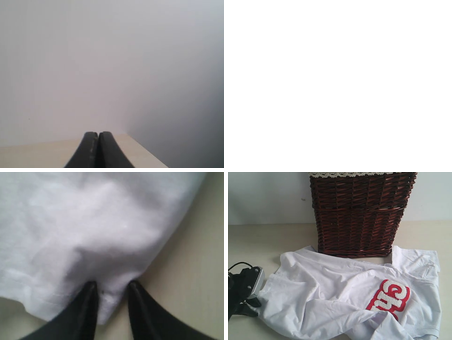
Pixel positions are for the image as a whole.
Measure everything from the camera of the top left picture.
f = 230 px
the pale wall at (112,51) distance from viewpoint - 71.7 cm
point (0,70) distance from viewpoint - 60.8 cm
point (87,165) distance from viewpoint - 8.3 cm
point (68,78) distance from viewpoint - 68.4 cm
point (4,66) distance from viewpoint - 60.9 cm
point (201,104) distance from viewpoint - 90.3 cm
